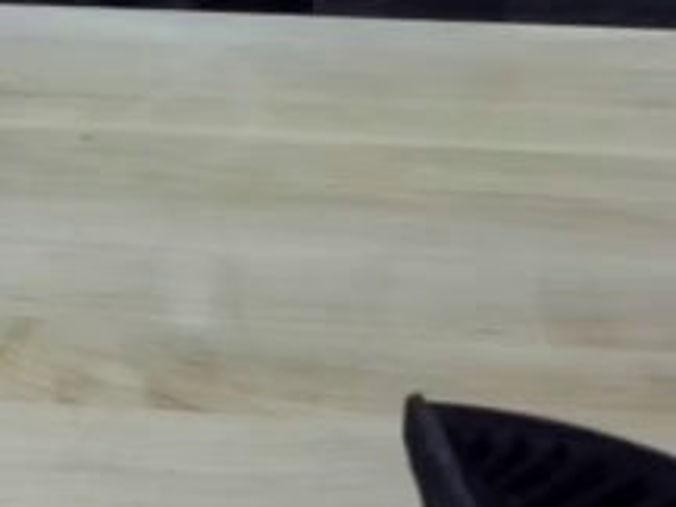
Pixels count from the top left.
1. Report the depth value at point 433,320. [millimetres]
Approx. 453mm.
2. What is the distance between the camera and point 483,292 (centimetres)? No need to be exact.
Approx. 47cm.
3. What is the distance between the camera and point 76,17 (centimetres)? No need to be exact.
Approx. 62cm.
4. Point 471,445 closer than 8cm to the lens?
No.
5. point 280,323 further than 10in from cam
Yes.
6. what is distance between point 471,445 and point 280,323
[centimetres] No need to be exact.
Approx. 28cm.
